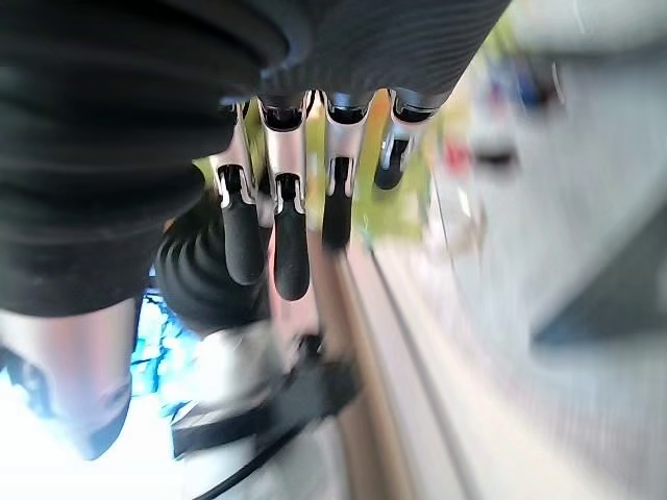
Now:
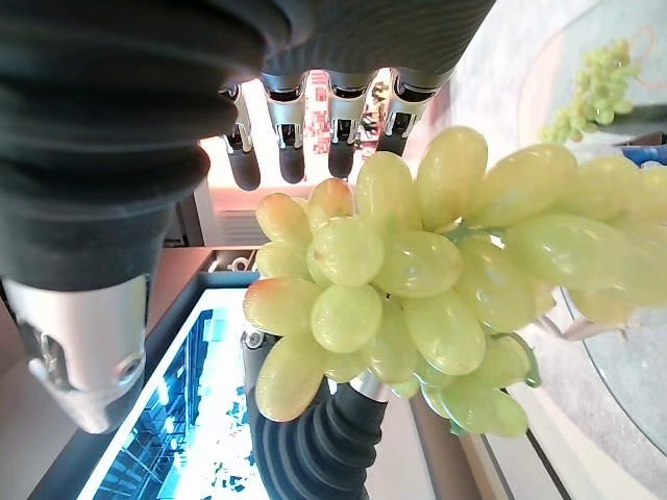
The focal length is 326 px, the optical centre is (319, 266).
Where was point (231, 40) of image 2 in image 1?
on the gripper
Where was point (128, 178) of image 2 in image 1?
on the gripper
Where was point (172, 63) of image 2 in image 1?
on the gripper
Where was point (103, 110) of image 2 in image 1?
on the gripper
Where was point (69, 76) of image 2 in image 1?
on the gripper
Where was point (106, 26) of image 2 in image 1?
on the gripper
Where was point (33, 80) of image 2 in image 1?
on the gripper
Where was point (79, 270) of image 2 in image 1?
on the gripper
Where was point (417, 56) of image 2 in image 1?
on the gripper
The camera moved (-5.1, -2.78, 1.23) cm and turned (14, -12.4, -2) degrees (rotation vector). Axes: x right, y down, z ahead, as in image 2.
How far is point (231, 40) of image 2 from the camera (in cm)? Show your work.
Same point in image 1: it moves with the camera, so can't triangulate
Depth by eye ≈ 5.2 cm
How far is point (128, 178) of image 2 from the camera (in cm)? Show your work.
Same point in image 1: it moves with the camera, so can't triangulate
Depth by eye ≈ 5.5 cm
